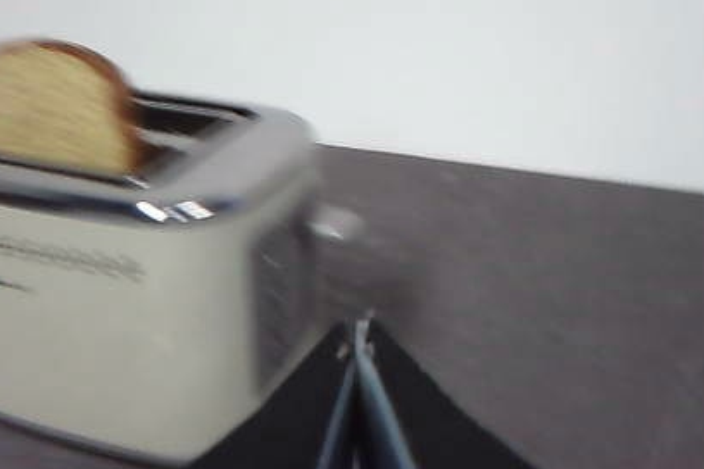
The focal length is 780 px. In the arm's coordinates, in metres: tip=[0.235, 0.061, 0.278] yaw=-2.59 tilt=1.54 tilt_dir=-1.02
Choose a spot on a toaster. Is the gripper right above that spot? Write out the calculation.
Toaster: pixel (87, 280)
Going straight down, the gripper lands: below the picture
Error right in the picture ≈ -0.131 m
Error up in the picture ≈ 0.239 m
Picture right, in the arm's axes = (cos(yaw), sin(yaw)) = (cos(-2.59), sin(-2.59)) = (-0.852, -0.524)
Picture up, in the arm's axes = (-sin(yaw), cos(yaw)) = (0.524, -0.852)
Move = error right × picture right + error up × picture up = -0.131 × (-0.852, -0.524) + 0.239 × (0.524, -0.852) = (0.237, -0.135) m
Goal = tip + move = (0.235, 0.061) + (0.237, -0.135) = (0.472, -0.074) m
Length of the move = √(0.237² + (-0.135)²) = 0.273 m
Lined up (within 0.02 m)? 0.273 ≥ 0.02, so no
